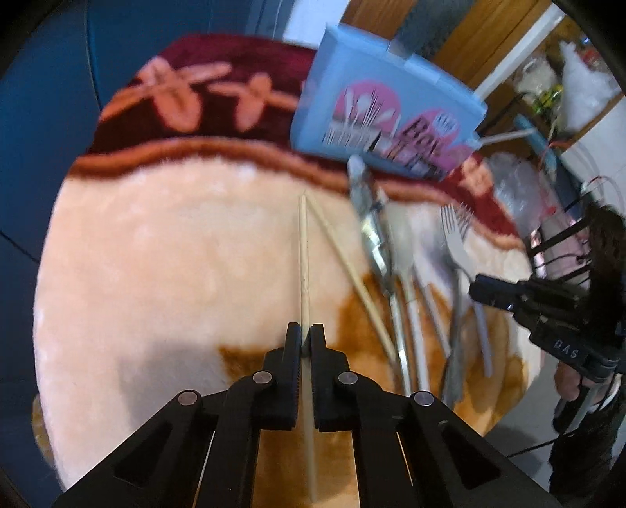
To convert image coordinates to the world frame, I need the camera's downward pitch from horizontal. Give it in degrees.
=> about 61 deg
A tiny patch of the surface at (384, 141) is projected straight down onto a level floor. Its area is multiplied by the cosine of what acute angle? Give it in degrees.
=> about 88 deg
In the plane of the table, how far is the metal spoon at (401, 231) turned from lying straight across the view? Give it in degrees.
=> about 84 deg
